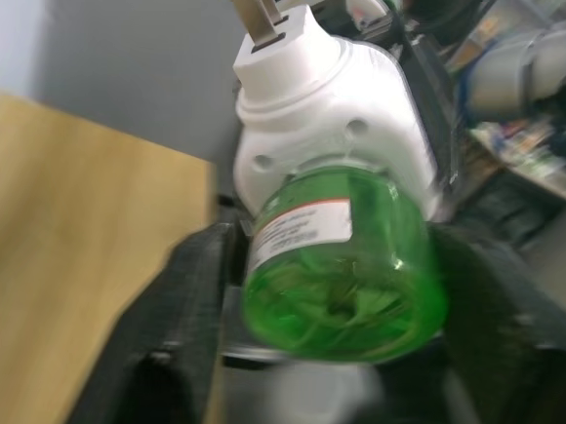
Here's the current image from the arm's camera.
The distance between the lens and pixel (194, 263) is 3.0 in.
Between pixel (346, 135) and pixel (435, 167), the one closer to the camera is pixel (346, 135).
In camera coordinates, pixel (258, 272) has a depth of 3.2 in.
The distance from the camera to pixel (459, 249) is 3.1 in.
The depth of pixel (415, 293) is 3.0 in.
